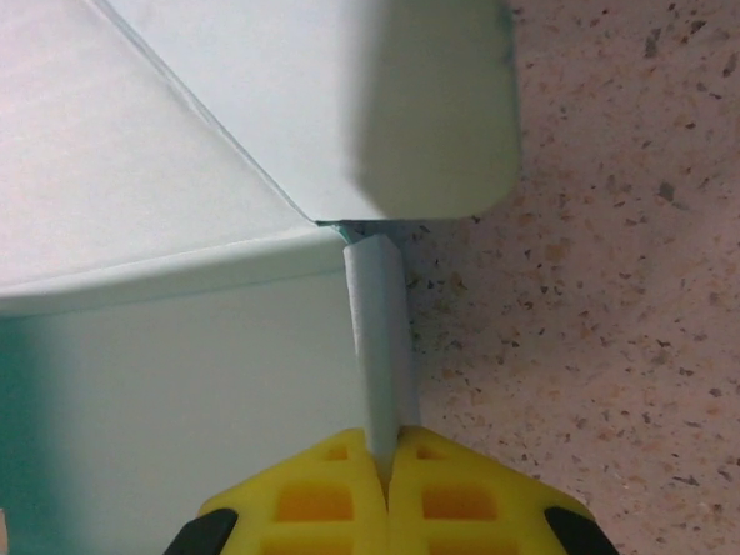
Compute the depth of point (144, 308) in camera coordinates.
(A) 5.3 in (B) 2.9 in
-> A
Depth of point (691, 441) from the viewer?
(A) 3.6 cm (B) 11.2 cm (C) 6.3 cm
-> B
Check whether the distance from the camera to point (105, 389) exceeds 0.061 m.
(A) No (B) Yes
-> B
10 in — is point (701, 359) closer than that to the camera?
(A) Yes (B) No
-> A
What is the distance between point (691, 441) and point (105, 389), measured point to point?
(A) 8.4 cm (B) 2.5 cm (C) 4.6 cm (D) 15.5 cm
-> D
